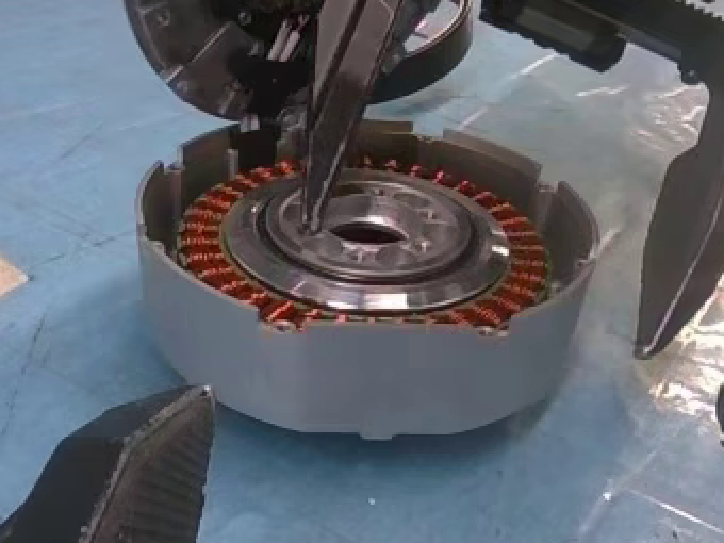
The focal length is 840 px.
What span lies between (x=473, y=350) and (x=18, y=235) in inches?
5.23

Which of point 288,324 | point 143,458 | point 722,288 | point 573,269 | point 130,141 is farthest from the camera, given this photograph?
point 130,141

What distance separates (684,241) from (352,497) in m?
0.090

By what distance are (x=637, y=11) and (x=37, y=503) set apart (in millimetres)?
167

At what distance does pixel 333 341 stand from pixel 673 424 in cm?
8.0

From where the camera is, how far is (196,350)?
0.152 metres

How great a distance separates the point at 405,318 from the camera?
0.153 metres

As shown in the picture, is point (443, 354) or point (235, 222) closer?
point (443, 354)

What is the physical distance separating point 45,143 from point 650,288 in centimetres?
18.4

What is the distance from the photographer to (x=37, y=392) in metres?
0.168

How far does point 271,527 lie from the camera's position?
143mm

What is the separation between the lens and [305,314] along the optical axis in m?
0.151

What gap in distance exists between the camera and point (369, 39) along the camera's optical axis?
16.6 cm

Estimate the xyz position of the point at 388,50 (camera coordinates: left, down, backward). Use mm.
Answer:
(-5, -44, -171)

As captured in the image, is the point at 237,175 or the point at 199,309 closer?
the point at 199,309

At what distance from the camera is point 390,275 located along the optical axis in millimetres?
160

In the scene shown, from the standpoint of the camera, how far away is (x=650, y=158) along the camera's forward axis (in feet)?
0.930

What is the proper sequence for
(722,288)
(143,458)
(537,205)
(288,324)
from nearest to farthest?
(143,458) < (288,324) < (537,205) < (722,288)

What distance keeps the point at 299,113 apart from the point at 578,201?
66 millimetres

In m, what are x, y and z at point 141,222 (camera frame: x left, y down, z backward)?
(0.042, -0.009, -0.163)

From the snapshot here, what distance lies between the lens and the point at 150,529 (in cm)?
7.9

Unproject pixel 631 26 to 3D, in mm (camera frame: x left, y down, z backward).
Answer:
(-61, -55, -192)

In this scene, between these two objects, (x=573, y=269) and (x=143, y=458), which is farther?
(x=573, y=269)
